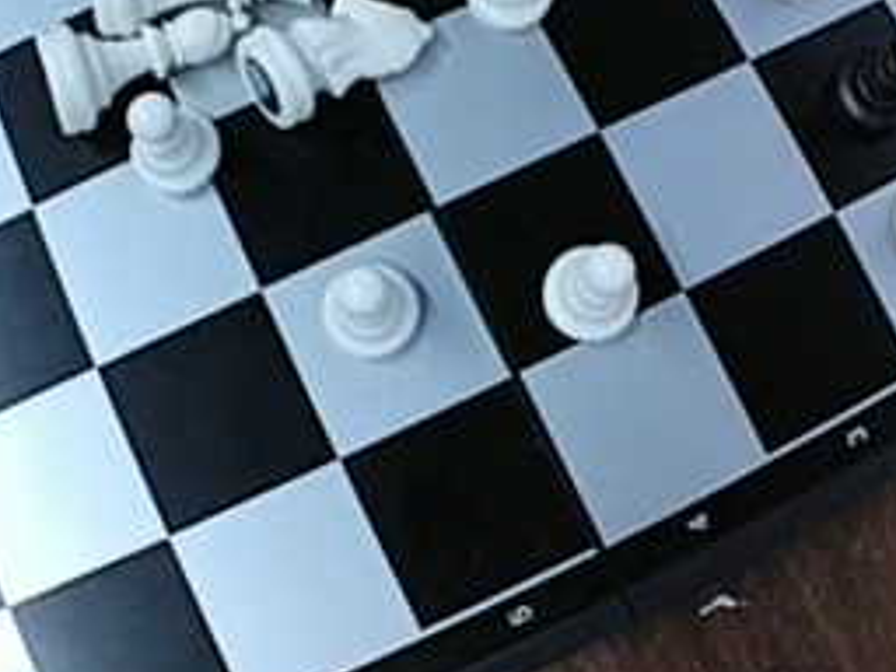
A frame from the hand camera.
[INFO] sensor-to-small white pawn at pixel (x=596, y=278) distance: 19.1 centimetres
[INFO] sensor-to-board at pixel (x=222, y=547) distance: 19.1 centimetres
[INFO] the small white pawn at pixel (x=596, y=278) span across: 1.6 centimetres
